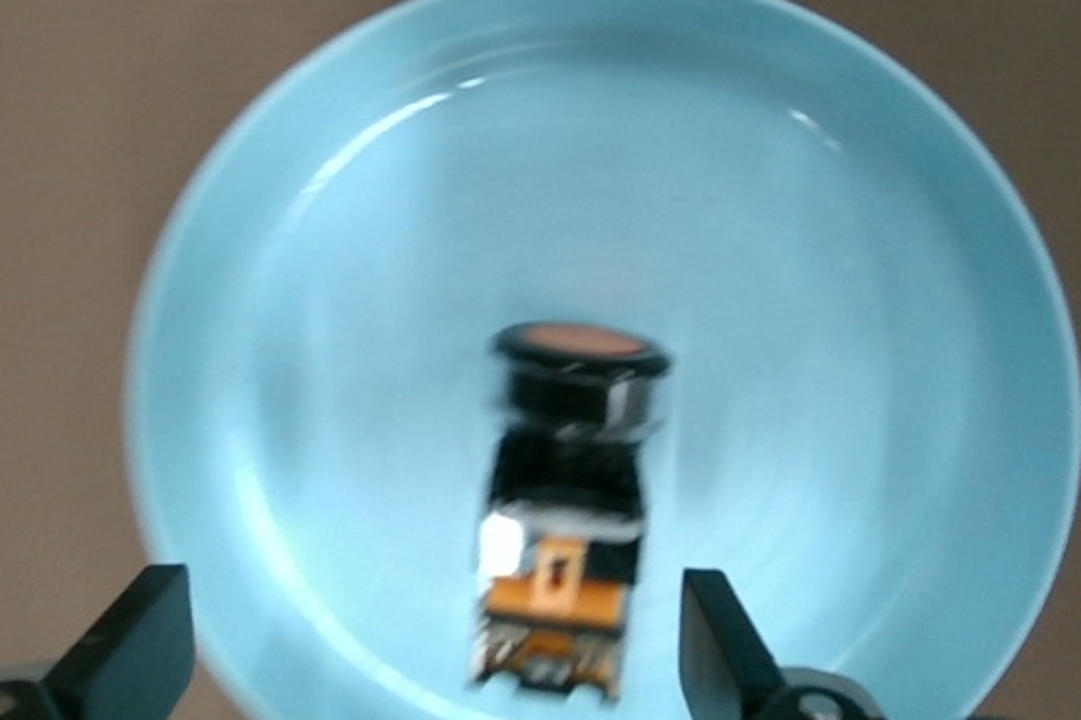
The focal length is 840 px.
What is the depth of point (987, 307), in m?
0.159
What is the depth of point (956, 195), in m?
0.154
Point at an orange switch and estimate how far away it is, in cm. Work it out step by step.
Pixel: (570, 496)
Edge pixels: (534, 688), (586, 326)
Size in pixels = sqrt((586 - 534)^2 + (688 - 326)^2) = 366 px
True size ≈ 7.1 cm
Depth = focal length * true size / size in pixels = 840 * 7.1 / 366 = 16.3 cm
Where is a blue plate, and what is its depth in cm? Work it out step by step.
Pixel: (829, 205)
Edge pixels: (128, 386), (1079, 386)
Size in pixels = 1079 - 128 = 951 px
True size ≈ 18.5 cm
Depth = focal length * true size / size in pixels = 840 * 18.5 / 951 = 16.3 cm
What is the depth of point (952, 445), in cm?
16.7
